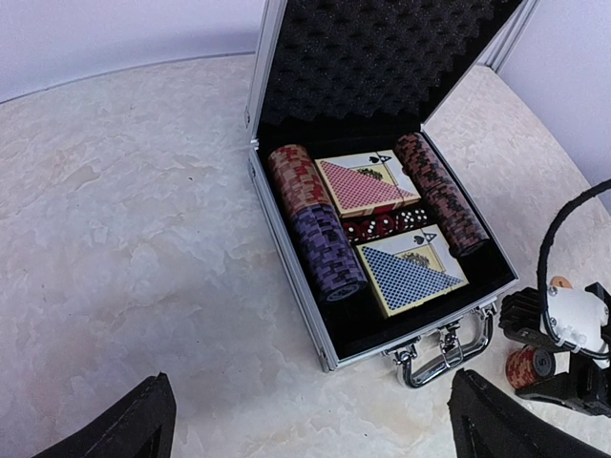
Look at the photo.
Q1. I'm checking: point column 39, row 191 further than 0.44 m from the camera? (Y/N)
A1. N

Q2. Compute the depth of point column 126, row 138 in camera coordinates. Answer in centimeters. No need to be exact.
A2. 32 cm

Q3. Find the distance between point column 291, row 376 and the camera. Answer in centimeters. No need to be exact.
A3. 23 cm

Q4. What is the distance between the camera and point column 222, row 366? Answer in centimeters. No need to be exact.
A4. 23 cm

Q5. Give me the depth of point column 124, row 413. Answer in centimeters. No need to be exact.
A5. 7 cm

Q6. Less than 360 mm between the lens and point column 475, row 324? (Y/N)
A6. Y

